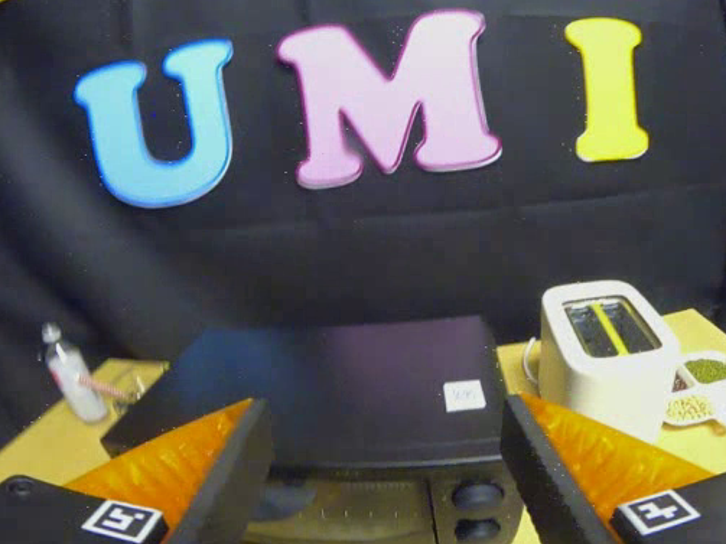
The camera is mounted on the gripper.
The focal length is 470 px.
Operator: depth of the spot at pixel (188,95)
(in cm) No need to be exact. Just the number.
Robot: 78
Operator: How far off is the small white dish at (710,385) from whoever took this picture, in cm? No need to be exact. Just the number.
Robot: 45
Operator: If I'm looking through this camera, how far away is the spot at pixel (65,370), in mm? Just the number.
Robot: 563
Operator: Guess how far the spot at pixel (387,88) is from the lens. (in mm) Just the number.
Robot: 767
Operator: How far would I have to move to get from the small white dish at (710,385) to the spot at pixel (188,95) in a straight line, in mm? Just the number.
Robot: 983
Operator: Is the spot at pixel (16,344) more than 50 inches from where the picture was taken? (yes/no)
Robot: No
